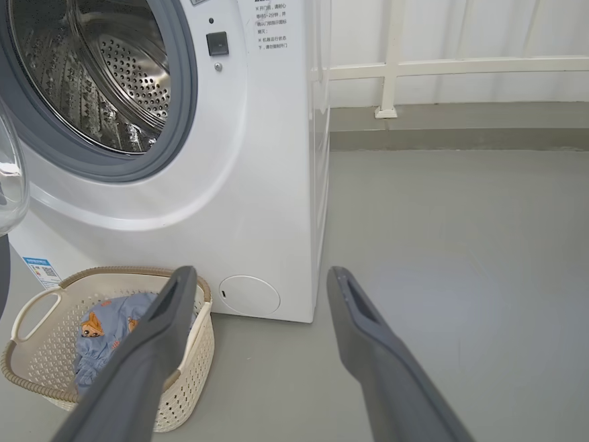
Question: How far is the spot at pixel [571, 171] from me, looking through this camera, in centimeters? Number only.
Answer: 98.7

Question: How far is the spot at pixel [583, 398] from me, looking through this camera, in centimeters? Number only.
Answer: 49.2

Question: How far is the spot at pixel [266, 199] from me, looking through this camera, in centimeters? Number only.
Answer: 42.1

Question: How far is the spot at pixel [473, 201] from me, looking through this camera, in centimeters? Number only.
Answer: 89.4

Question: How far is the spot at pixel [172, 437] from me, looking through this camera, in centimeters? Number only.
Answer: 44.7

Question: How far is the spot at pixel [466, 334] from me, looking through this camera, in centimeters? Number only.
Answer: 57.9

